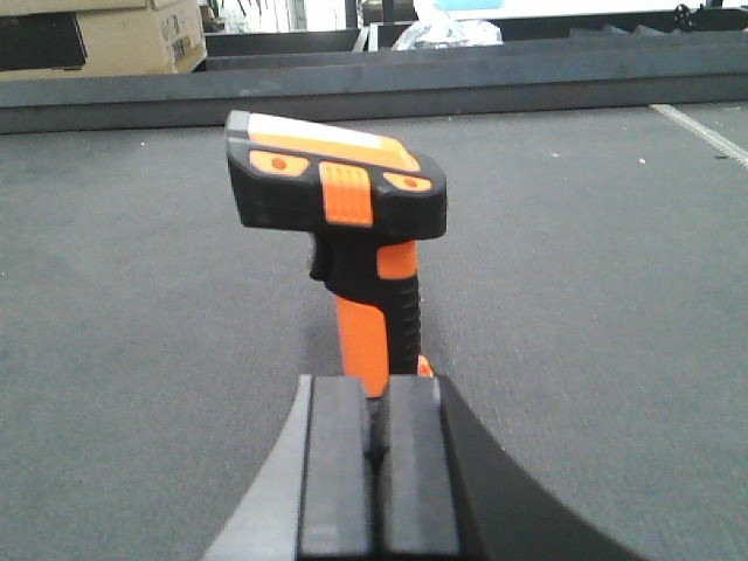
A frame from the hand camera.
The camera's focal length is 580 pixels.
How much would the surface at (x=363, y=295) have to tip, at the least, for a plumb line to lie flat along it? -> 3 deg
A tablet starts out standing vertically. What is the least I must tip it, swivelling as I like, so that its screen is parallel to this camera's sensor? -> 33 deg
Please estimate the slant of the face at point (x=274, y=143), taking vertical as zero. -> 68 deg
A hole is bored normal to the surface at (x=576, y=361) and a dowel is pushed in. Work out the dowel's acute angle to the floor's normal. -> 0 deg
